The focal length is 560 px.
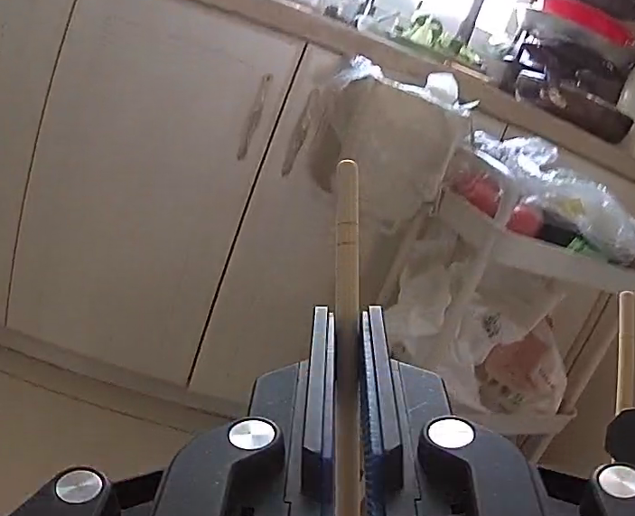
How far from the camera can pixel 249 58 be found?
0.802 metres

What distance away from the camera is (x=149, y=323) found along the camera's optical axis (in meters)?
0.965

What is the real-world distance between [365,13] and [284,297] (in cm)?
67.5

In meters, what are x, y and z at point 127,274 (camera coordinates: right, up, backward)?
(-0.326, -0.034, -0.922)

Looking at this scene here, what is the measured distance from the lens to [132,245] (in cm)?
90.1

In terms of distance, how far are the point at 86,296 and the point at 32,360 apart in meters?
0.220

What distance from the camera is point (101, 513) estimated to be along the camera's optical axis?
67 millimetres

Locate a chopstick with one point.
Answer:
(347, 248)

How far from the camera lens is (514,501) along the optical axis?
67 mm

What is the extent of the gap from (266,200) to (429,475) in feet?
2.720

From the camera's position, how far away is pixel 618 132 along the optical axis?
94.9 centimetres

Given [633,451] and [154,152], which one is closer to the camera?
[633,451]

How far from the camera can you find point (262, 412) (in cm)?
9.3

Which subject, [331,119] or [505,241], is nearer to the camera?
[505,241]

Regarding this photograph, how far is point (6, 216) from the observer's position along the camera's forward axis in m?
0.856

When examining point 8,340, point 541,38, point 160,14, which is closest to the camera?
point 160,14

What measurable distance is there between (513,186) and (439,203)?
0.450 feet

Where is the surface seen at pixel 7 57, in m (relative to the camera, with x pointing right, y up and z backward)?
(-0.502, 0.304, -0.749)
